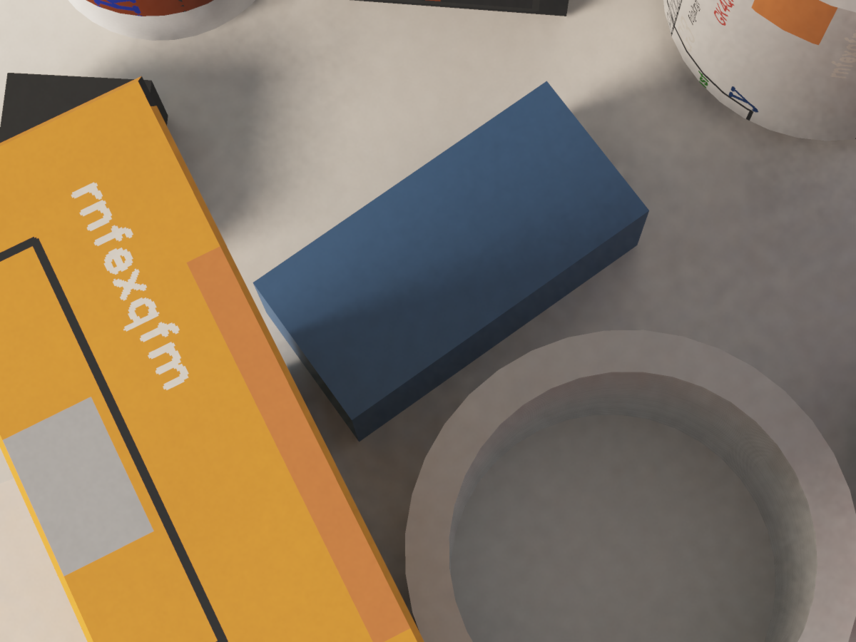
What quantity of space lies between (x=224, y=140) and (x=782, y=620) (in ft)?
0.584

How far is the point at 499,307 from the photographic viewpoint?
1.263 feet

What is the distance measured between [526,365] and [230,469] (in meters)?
0.150

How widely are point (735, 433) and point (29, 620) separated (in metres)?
0.158

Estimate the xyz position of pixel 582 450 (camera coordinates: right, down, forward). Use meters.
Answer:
(0.037, 0.031, 0.405)

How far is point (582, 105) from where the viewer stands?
42.6 centimetres

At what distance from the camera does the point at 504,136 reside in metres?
0.395

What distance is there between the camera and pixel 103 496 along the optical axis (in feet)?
0.714

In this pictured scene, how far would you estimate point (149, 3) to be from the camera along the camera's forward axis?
1.347 ft

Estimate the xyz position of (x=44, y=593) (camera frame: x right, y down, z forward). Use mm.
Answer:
(-81, 58, 359)

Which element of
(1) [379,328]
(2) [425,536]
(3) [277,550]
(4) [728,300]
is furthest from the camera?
(4) [728,300]

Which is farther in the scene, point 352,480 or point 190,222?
point 352,480

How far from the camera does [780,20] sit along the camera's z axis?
364mm

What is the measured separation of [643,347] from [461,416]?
0.041m

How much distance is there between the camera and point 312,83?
42.9cm

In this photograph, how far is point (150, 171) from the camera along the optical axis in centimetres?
22.8

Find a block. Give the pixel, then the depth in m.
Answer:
[452, 260], 0.388 m

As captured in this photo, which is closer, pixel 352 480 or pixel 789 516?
pixel 789 516
